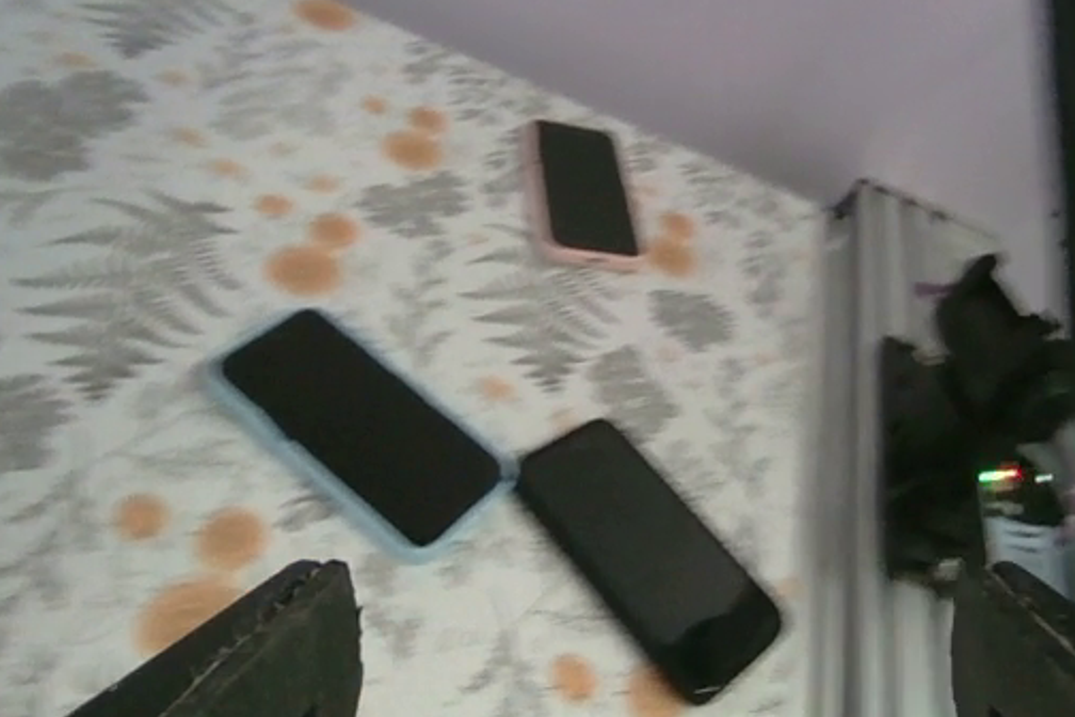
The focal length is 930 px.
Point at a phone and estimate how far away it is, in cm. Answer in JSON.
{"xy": [679, 590], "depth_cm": 45.8}
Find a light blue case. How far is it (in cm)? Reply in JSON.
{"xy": [233, 400], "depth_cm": 44.8}
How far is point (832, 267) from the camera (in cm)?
72.9
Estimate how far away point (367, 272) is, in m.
0.552
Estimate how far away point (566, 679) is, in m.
0.416
